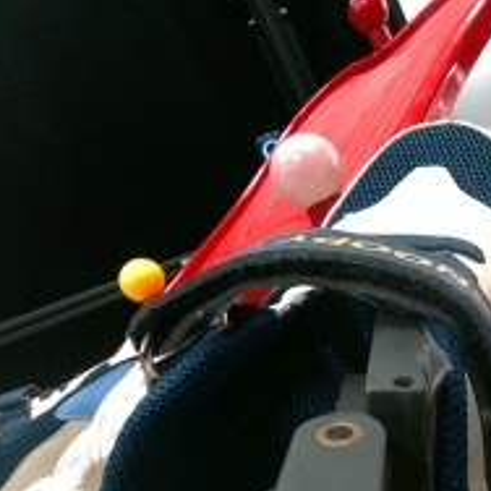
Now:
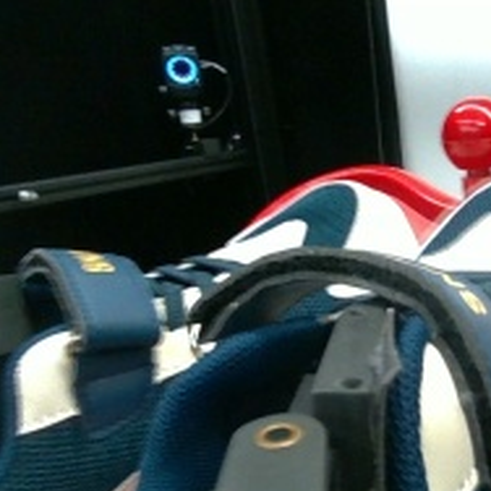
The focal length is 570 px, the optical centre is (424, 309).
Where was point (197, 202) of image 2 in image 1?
hidden
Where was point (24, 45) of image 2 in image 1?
[166, 162]
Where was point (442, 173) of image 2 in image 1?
out of view
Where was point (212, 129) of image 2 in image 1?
hidden
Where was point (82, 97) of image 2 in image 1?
[209, 188]
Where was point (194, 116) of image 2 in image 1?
hidden
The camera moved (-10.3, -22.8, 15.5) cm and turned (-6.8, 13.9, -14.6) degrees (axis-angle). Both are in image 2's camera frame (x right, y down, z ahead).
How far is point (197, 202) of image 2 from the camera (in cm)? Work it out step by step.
Same point in image 1: hidden, so can't triangulate
Estimated depth ≈ 126.6 cm
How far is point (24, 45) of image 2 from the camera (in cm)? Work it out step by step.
Same point in image 1: (166, 162)
Lens distortion: small
Corrected for the turn = (166, 162) rotated by (6.8, -13.9, 14.6) degrees = (25, -36)
Shift in y = -36 − 45 = -81 px
Pixels from centre = -36 − 309 = -345 px
Depth = (focal length × move down − pixels from centre × move ahead) ÷ shift = (570 × (-22.8) − (-345) × 15.5) ÷ (-81) = (-12996 − (-5347.5)) ÷ (-81) = -7648.5 ÷ (-81) = 94.4 cm
